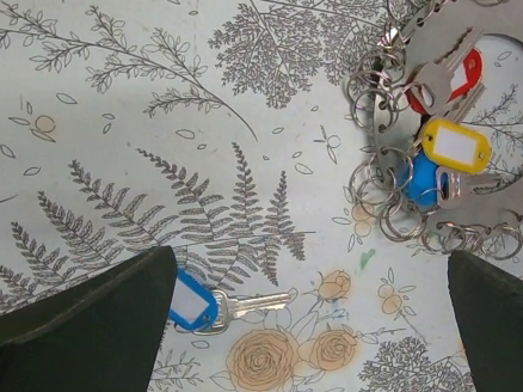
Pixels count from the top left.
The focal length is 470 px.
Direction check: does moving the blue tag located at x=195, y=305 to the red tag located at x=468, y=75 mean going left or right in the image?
Right

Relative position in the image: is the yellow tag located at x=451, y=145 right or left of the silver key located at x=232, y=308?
Right

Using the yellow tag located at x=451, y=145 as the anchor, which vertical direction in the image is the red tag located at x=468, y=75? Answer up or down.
Up

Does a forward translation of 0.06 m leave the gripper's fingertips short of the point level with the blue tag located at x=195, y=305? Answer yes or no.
No

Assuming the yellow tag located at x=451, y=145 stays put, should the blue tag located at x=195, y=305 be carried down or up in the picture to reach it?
Up

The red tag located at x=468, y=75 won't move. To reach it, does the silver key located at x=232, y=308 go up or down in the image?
Up

